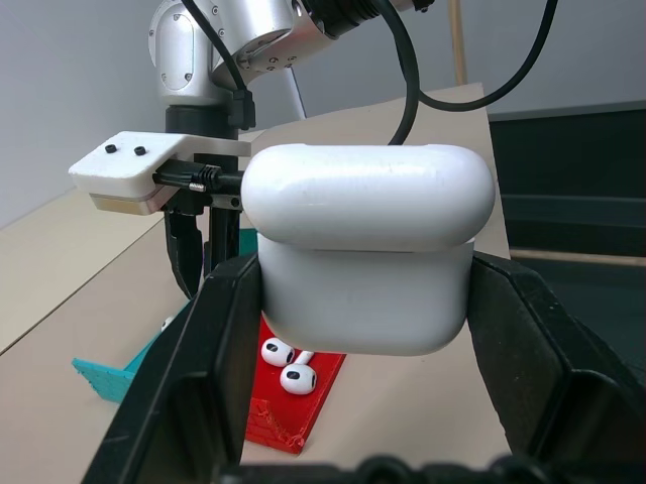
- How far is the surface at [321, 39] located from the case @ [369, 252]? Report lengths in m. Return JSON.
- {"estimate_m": 0.211}
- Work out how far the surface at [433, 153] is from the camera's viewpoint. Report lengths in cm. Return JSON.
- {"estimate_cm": 7.6}
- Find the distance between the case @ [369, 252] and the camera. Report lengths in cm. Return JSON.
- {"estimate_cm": 8.7}
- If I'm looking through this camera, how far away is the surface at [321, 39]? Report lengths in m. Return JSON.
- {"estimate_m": 0.251}
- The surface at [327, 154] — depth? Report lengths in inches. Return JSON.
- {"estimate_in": 3.1}
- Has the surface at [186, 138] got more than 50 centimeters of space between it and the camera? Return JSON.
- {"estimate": false}
